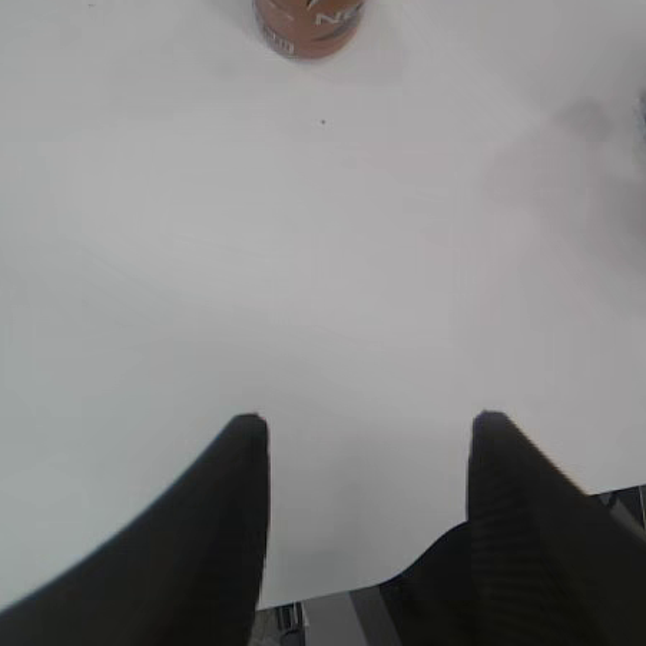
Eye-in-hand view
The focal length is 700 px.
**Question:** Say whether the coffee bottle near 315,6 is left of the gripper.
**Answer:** Yes.

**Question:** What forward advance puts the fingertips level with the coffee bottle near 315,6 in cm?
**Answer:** 23.0

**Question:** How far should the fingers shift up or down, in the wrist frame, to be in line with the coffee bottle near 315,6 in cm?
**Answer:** up: 7.3

